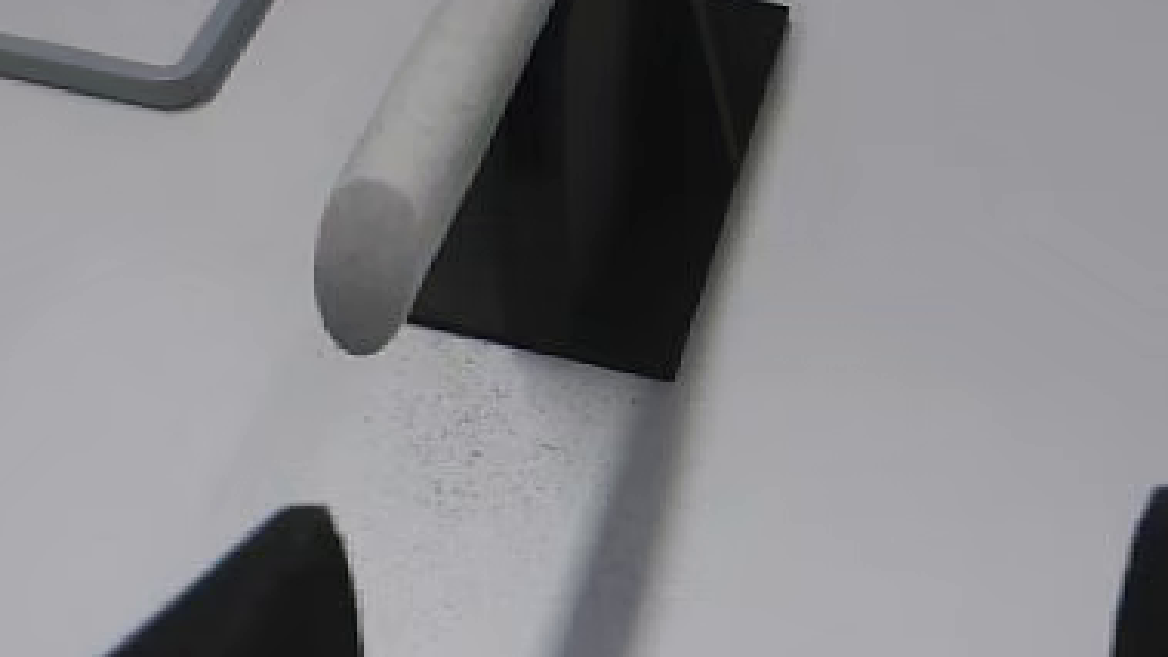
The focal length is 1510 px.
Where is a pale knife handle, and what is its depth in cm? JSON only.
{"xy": [399, 192], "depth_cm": 25.1}
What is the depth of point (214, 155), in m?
0.45
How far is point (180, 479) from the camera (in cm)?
38.1
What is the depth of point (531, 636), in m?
0.36
